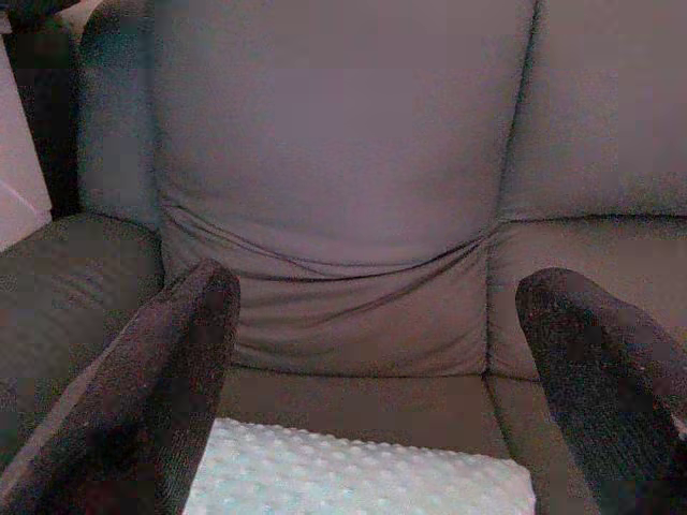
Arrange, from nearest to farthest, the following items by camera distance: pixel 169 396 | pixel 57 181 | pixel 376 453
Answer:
pixel 169 396, pixel 376 453, pixel 57 181

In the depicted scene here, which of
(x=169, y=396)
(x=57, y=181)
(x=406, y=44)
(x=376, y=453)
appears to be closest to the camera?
(x=169, y=396)

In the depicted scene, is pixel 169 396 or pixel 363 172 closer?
pixel 169 396

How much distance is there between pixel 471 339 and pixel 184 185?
44.8 centimetres

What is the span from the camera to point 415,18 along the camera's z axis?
50.0 centimetres

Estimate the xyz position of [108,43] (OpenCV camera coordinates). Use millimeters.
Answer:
(-336, -302, 616)

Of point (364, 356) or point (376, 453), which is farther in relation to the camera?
point (364, 356)

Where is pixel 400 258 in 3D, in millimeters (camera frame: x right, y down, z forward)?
(77, 5, 579)

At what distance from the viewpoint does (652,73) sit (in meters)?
0.514

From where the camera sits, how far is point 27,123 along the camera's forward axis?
1.948ft

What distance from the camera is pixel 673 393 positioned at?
59 mm

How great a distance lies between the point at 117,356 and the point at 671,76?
65.8 cm

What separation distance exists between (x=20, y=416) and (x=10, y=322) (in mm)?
103

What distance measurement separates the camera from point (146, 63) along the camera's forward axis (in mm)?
576

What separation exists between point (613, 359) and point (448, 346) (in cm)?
54.9

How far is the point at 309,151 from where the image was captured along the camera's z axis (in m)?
0.528

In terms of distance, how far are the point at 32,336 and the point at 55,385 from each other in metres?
0.059

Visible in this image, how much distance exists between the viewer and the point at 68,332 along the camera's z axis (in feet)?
1.641

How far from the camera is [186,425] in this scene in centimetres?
6.8

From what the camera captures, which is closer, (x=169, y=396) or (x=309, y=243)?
(x=169, y=396)

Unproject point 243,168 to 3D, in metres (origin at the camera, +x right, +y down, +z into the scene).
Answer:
(-0.126, -0.107, 0.544)

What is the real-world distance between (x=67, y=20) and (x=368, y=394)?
698 millimetres

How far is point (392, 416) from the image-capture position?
0.529 m
